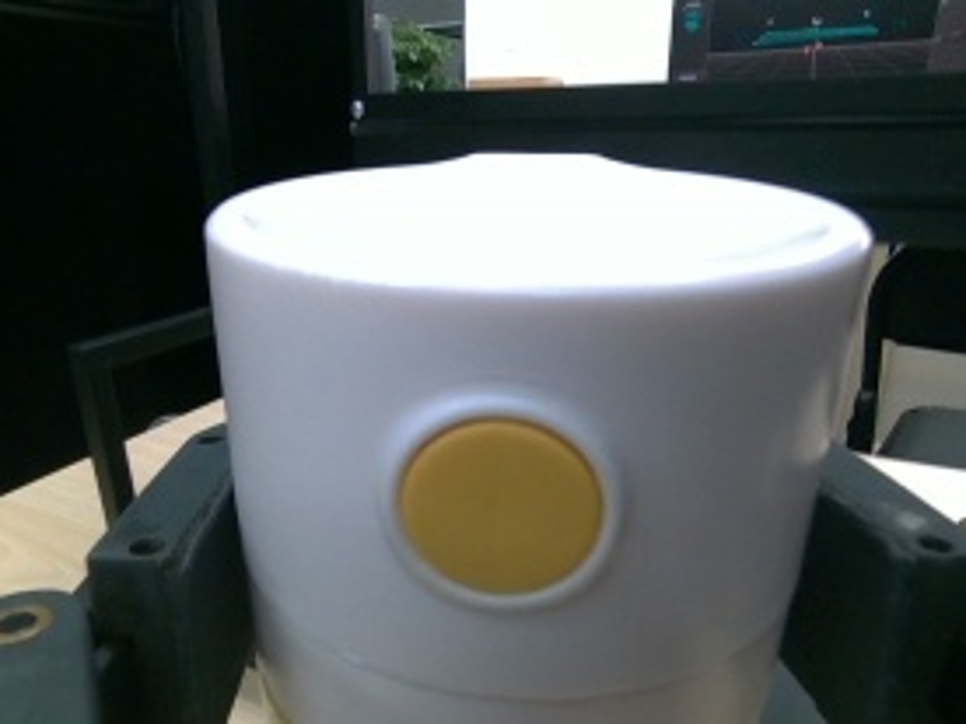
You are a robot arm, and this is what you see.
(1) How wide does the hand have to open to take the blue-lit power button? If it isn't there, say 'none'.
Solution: none
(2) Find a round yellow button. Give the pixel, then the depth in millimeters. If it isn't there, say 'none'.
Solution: (502, 505), 53 millimetres
